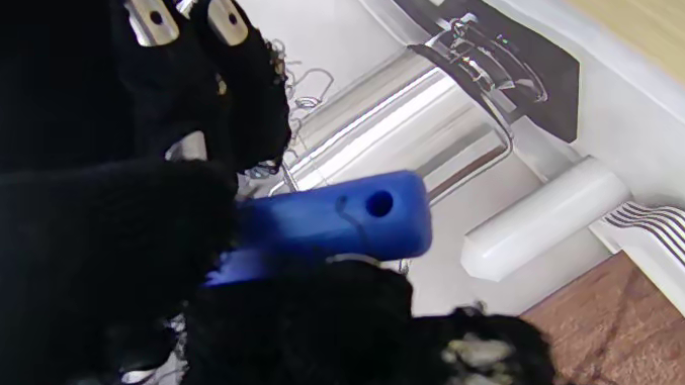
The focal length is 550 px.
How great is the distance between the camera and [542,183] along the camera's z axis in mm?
582

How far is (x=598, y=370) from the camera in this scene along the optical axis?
47.3 centimetres

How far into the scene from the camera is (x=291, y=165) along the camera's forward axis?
76.1 cm

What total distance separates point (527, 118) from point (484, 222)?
0.136 meters

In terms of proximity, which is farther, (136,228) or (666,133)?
(666,133)

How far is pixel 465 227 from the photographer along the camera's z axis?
593 millimetres

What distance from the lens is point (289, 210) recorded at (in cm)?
8.9

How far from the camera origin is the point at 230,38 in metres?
0.154

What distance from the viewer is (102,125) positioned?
15.1 cm

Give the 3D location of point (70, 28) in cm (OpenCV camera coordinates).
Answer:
(-7.0, -4.2, 14.5)

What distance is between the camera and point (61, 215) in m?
0.061

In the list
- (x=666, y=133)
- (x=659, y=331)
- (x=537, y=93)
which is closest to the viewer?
(x=659, y=331)

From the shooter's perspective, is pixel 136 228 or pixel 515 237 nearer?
pixel 136 228

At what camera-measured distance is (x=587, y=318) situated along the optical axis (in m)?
0.497

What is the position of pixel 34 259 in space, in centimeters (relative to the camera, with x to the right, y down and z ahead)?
(-3.2, 0.7, 5.7)

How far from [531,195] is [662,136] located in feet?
0.425

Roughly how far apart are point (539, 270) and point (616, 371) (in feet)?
0.374

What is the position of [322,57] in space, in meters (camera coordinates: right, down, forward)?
(-0.032, -0.204, 0.869)

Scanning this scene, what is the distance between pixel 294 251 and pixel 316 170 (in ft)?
2.117

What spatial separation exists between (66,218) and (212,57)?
0.099 meters

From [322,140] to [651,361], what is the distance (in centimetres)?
46.7

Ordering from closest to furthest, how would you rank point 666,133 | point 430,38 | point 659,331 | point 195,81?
point 195,81 → point 659,331 → point 666,133 → point 430,38

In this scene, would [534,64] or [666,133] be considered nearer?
[666,133]
